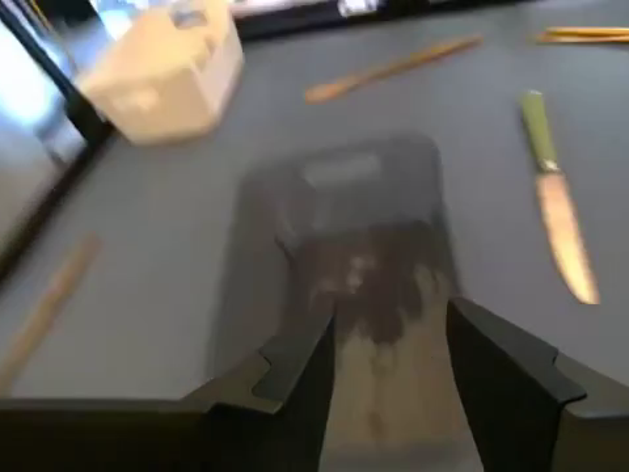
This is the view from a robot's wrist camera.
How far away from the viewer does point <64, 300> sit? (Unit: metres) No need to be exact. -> 0.41 m
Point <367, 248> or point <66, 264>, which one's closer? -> point <367, 248>
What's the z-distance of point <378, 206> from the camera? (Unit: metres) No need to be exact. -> 0.36 m
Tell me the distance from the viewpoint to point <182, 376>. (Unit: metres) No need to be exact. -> 0.32 m
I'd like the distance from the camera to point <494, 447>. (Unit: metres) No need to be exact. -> 0.08 m
